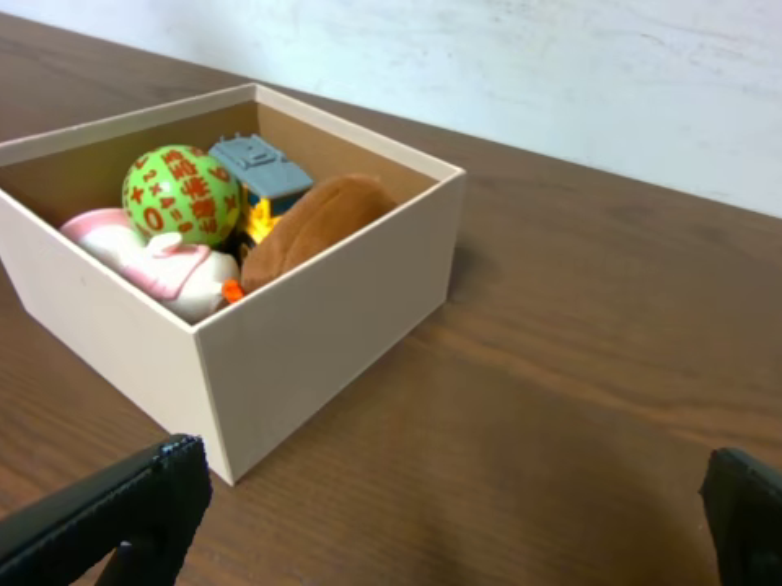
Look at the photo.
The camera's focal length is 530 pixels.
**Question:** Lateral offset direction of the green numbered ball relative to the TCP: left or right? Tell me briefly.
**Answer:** For the green numbered ball, it's left.

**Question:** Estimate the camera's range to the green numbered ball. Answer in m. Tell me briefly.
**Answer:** Approximately 0.297 m.

